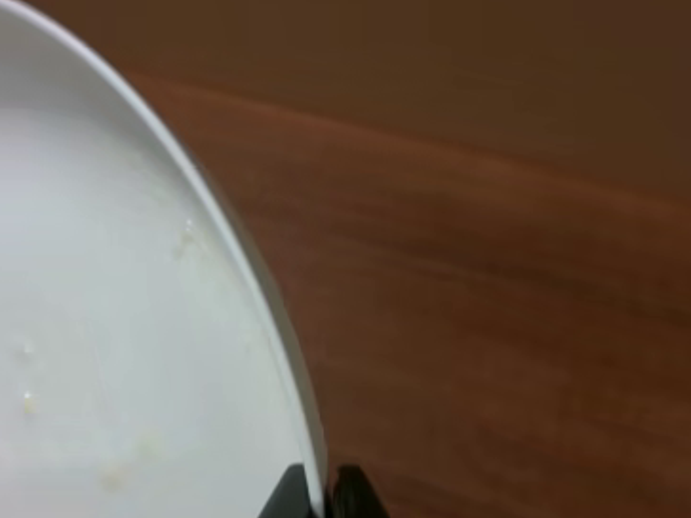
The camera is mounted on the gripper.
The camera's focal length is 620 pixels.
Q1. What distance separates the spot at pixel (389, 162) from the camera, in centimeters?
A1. 41.5 centimeters

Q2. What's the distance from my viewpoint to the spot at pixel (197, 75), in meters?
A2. 0.437 meters

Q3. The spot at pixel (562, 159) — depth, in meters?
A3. 0.381 meters

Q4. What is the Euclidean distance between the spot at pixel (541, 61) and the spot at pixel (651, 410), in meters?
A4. 0.189 meters

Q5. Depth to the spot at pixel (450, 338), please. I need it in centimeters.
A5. 33.2 centimeters

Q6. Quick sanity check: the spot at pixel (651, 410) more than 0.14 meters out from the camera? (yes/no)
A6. yes

